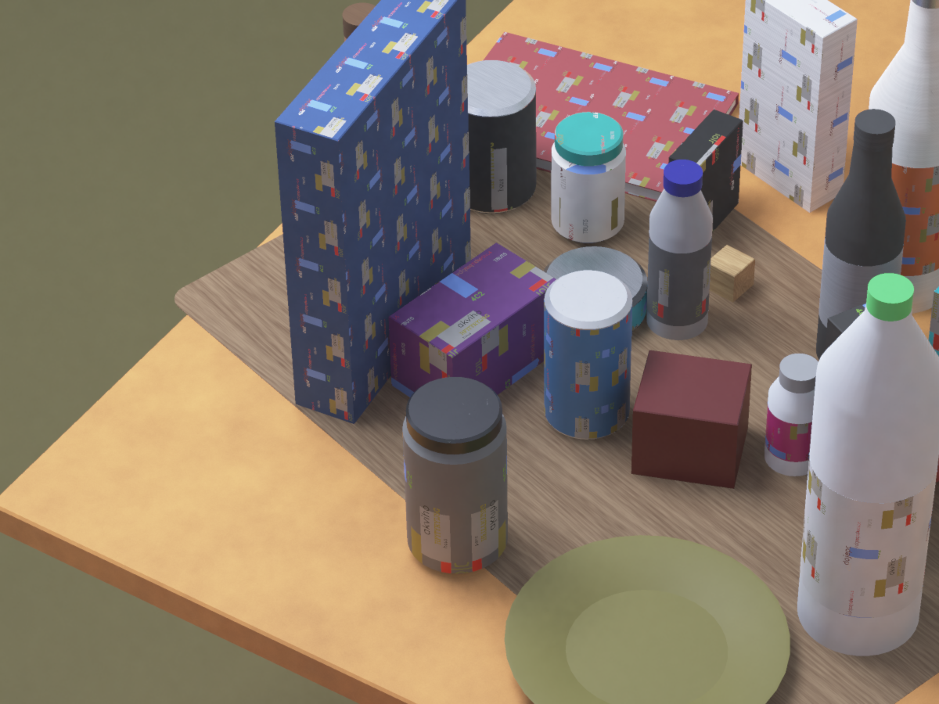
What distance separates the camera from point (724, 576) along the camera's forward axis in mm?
2247

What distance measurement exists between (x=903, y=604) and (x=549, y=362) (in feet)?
1.11

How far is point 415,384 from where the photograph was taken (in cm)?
239.4

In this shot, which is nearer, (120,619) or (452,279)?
(452,279)

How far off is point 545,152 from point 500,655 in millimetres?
558

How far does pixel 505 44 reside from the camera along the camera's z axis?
2.73 meters

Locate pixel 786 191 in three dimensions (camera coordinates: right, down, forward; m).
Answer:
(0.265, -0.134, 2.579)

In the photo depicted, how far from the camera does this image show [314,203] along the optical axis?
2252 millimetres

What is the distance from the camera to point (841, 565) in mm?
2150

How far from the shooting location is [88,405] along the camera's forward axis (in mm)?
3317

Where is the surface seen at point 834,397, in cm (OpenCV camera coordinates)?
(24.3, 3.1, 206.1)

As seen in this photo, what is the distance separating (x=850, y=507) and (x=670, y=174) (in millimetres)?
370

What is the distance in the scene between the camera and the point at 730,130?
98.73 inches

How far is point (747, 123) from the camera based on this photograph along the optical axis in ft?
8.46

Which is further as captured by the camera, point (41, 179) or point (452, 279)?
point (41, 179)

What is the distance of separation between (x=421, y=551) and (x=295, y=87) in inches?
60.77

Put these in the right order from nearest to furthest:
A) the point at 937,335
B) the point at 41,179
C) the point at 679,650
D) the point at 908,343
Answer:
the point at 908,343 < the point at 679,650 < the point at 937,335 < the point at 41,179
